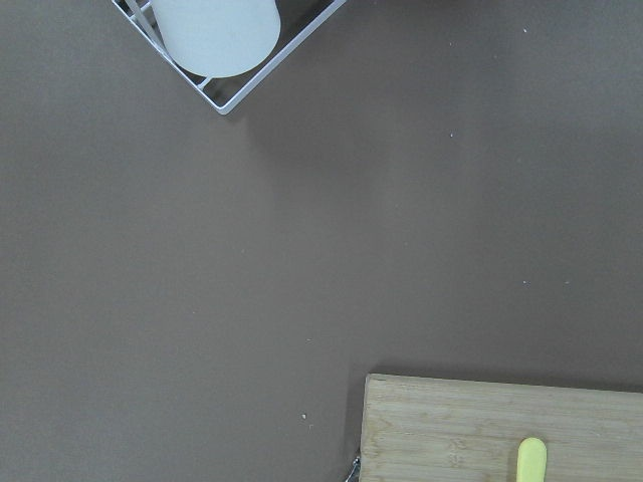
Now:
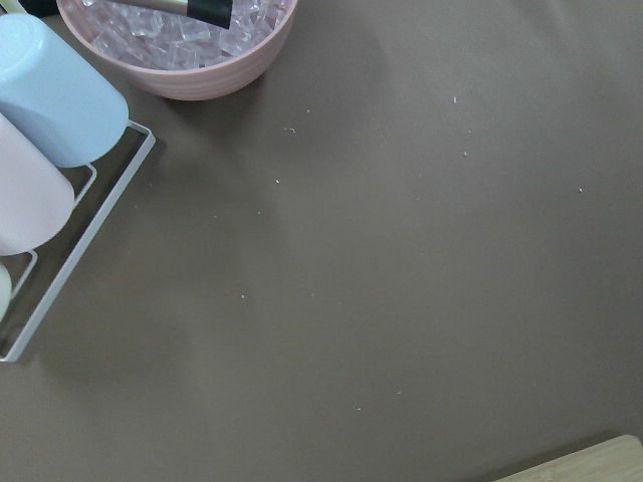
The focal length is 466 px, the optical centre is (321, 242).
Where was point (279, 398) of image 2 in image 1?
[455, 243]
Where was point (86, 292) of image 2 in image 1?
[305, 74]
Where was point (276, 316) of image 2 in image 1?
[478, 167]
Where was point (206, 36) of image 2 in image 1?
out of view
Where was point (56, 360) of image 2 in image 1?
[261, 129]
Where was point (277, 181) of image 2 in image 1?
[525, 30]
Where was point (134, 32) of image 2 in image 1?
out of view
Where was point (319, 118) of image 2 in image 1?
out of view
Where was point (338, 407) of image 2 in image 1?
[506, 272]
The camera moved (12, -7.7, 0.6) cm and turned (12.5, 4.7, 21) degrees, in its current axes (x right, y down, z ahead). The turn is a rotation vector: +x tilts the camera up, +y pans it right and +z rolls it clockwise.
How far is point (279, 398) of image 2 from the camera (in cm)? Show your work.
In image 1: (455, 243)
Lens distortion: small
Corrected for the turn = (455, 243) rotated by (-12.5, -4.7, -21) degrees = (427, 301)
Disparity in x = 427 - 279 = 148 px
Pixels from centre = 427 - 321 = 106 px
Depth = (focal length · move right - pixels from centre · move ahead) / disparity = (466 · 12 - 106 · 0.6) / 148 = (5592 - 63.6) / 148 = 5528.4 / 148 = 37.4 cm
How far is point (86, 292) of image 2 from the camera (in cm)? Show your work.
In image 1: (305, 74)
Lens distortion: small
Corrected for the turn = (305, 74) rotated by (-12.5, -4.7, -21) degrees = (230, 202)
Disparity in x = 230 - 86 = 144 px
Pixels from centre = 230 - 321 = -91 px
Depth = (focal length · move right - pixels from centre · move ahead) / disparity = (466 · 12 - (-91) · 0.6) / 144 = (5592 - (-54.6)) / 144 = 5646.6 / 144 = 39.2 cm
